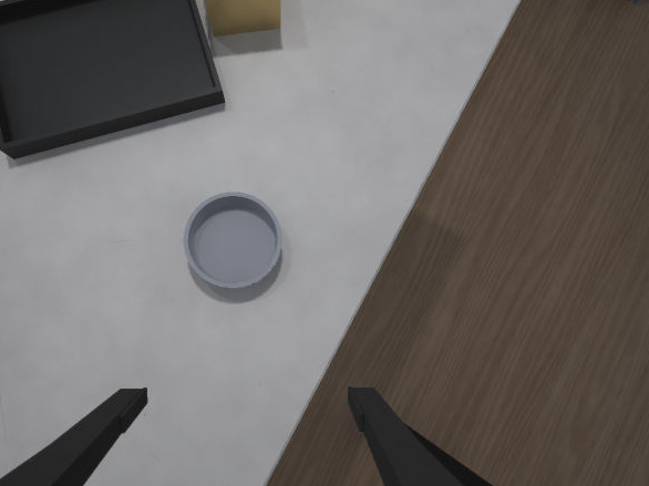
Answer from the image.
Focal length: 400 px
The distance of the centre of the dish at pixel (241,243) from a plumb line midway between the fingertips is 9cm.
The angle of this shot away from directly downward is 14 degrees.
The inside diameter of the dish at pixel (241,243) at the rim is 6cm.
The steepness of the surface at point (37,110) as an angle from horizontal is 0 degrees.
